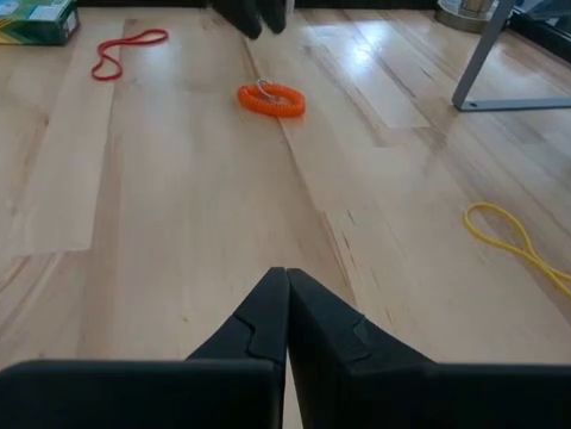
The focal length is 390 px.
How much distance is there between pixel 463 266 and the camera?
0.770 feet

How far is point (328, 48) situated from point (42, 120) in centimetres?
31.6

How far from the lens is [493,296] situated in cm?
22.2

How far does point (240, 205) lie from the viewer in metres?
0.250

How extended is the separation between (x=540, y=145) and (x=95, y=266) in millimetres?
363

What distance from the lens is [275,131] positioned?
12.47 inches

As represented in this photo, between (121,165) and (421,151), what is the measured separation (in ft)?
0.758

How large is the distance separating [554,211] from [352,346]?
0.282 meters

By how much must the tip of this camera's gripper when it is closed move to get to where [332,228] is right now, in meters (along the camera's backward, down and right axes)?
(-0.135, -0.011, 0.027)

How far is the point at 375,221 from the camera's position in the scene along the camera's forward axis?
0.835ft

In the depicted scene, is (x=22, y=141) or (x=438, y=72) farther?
(x=438, y=72)

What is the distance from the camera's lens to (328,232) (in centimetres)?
24.1

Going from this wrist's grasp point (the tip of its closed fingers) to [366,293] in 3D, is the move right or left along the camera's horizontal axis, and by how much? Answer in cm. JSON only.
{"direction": "right", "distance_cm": 4.2}

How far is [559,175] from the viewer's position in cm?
31.6

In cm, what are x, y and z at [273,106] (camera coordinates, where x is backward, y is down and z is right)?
(-32.9, -9.2, -1.1)

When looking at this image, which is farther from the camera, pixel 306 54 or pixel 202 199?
pixel 306 54

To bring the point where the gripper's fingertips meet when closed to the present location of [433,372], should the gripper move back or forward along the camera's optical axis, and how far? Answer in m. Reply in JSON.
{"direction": "back", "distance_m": 0.072}

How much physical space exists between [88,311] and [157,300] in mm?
34

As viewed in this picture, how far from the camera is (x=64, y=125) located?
290mm

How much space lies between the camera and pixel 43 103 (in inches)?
12.17

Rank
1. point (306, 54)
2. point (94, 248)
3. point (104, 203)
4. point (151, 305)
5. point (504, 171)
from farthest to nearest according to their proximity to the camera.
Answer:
point (306, 54), point (504, 171), point (104, 203), point (94, 248), point (151, 305)

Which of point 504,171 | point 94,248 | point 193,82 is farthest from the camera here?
point 193,82

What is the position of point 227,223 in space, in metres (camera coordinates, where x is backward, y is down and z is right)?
(-0.237, 0.006, -0.036)

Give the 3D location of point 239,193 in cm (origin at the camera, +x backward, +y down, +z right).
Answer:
(-25.8, -1.4, -3.1)

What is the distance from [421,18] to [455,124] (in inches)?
11.51

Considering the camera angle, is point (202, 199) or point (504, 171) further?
point (504, 171)

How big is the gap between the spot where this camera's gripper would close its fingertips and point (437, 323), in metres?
0.127
